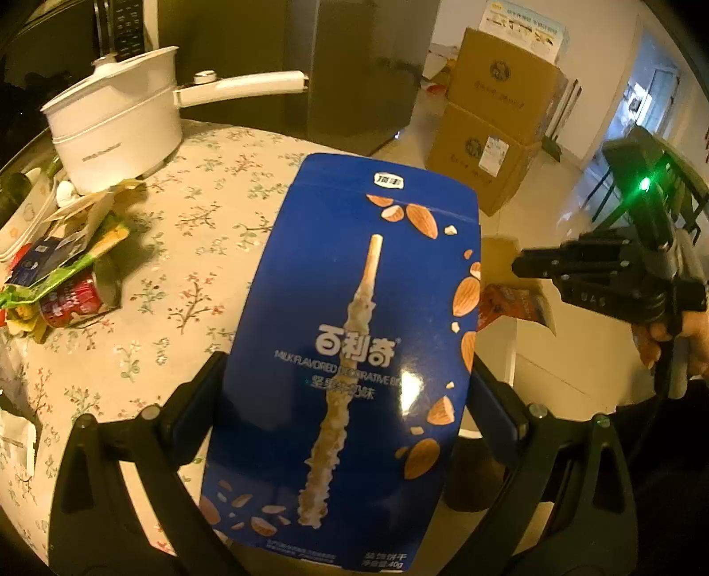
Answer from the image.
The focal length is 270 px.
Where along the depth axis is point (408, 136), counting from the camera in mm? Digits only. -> 1141
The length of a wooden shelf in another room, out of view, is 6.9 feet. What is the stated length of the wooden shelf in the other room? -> The stated length of the wooden shelf is 6.9 feet.
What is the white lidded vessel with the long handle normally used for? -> It is normally used for cooking or heating food.
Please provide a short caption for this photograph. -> Gripper holding a blue snack box
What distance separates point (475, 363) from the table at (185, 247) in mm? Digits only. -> 261
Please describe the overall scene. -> A black gripper holds a blue box of almond-decorated biscuit sticks beside a table with a floral cloth. A white pot and assorted food packages rest on the table, while stacked brown cartons stand on the floor behind. On the right, a hand holds another black device with a green light.
